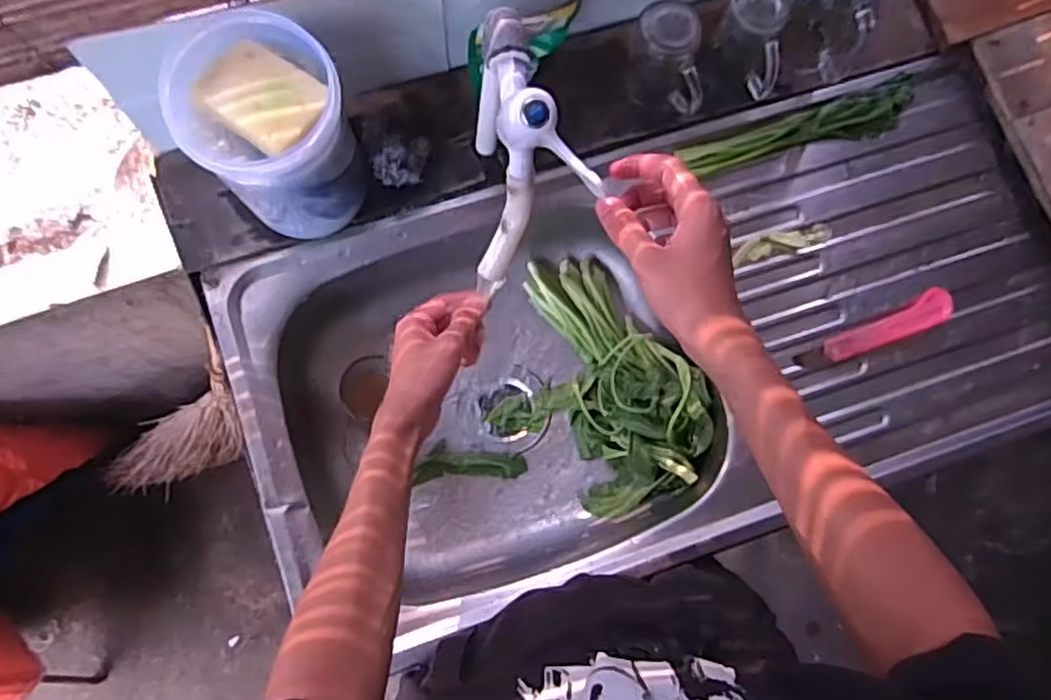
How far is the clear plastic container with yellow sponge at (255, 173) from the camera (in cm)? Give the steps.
Opposite edges: (181, 45), (362, 207)
Physical size ≈ 21.4 cm
Size in the image = √((362 - 181)² + (207 - 45)²) = 243 px
Focal length ≈ 680 px
Distance from the camera = focal length · physical size / size in the image = 680 · 21.4 / 243 = 59.9 cm
